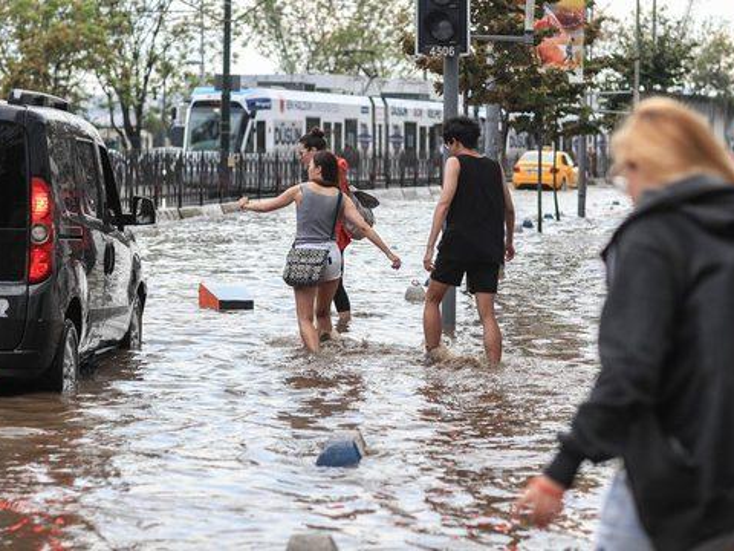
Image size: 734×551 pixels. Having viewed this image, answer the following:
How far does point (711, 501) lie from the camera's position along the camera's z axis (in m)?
3.57

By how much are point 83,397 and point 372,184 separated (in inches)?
1909

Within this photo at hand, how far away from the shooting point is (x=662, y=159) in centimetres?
376

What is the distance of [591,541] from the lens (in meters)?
6.91

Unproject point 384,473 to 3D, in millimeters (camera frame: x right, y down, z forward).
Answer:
(77, 869, 8297)

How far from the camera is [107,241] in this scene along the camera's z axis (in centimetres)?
1162

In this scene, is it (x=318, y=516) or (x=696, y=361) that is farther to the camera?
(x=318, y=516)

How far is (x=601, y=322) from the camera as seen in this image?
12.2ft

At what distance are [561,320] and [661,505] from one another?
1328 centimetres

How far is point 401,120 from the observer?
64695mm

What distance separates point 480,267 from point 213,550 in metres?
5.88

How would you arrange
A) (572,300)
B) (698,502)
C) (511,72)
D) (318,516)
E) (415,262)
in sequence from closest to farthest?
1. (698,502)
2. (318,516)
3. (572,300)
4. (415,262)
5. (511,72)

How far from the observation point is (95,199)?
11.5 meters

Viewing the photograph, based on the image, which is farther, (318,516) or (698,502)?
(318,516)

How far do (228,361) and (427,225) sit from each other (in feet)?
79.2

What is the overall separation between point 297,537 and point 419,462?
2507mm

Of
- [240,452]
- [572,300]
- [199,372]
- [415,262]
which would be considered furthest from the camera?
[415,262]

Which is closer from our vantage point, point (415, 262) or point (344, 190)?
point (344, 190)

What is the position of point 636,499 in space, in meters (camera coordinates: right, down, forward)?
(0.52, 0.43, 3.65)

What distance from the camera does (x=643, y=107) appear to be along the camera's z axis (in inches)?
152

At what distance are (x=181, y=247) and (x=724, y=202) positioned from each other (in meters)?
24.7

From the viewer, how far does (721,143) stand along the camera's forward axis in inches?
153

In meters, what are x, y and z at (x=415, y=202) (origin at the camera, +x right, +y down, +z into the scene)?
(1.33, -2.01, 52.23)
